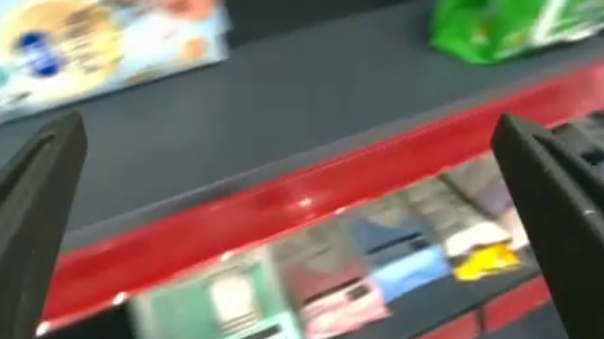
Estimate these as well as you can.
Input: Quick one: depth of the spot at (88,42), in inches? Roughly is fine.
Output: 14 in
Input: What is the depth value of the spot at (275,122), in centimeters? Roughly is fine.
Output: 38 cm
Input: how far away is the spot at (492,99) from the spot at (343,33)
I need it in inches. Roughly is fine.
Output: 5 in
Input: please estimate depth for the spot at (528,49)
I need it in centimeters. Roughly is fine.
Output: 43 cm
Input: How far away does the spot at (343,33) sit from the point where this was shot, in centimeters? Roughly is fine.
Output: 47 cm
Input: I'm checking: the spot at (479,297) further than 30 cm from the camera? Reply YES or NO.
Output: YES
